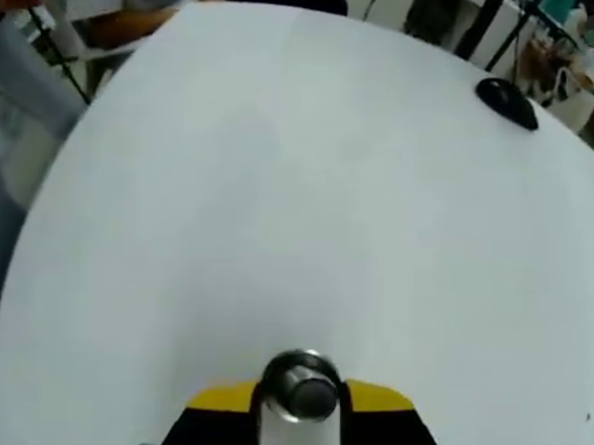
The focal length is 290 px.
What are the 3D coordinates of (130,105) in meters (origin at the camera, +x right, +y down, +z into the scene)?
(-0.152, -0.113, 0.222)

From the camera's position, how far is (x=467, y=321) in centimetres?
16.9

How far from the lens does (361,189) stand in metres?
0.203

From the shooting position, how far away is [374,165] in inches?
8.43

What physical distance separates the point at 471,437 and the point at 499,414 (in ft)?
0.101

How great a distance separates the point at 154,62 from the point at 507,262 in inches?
15.44

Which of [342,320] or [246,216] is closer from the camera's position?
[342,320]

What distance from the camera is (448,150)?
0.236 metres

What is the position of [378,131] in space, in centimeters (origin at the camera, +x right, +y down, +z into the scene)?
(6.9, -7.8, 23.2)

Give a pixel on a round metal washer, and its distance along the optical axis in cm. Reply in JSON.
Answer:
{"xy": [301, 385], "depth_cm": 9.0}

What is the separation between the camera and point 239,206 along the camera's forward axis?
0.186 m

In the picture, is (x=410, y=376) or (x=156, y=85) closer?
(x=410, y=376)

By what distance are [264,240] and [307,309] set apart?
49 mm

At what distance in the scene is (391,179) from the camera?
210 millimetres

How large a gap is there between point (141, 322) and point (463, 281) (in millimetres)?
217

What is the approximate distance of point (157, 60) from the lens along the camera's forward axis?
25.5 cm

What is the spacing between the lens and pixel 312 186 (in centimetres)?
19.9

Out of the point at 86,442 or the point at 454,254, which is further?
the point at 454,254
